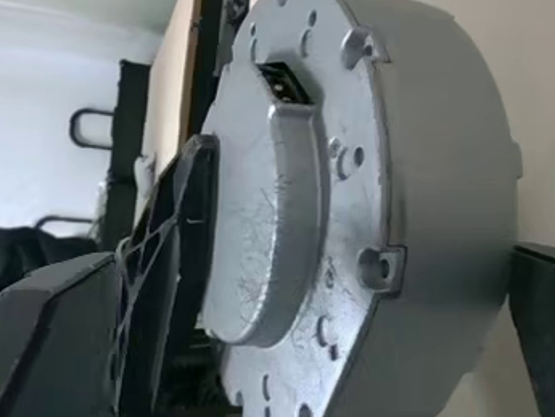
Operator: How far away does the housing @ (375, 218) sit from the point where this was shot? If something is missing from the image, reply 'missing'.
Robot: 86 mm
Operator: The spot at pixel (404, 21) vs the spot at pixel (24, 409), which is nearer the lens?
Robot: the spot at pixel (24, 409)
